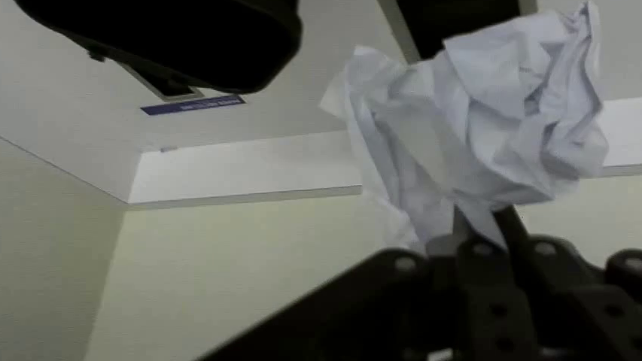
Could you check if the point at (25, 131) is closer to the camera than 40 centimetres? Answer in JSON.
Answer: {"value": false}
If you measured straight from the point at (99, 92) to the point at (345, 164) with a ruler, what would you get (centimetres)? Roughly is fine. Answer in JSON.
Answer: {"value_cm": 38}
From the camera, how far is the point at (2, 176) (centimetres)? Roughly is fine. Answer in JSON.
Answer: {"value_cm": 83}
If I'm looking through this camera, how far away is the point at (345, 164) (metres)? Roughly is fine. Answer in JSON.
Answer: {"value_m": 0.86}
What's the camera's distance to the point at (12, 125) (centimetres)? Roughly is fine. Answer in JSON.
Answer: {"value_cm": 84}
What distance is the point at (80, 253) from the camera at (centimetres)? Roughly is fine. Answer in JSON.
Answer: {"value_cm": 94}
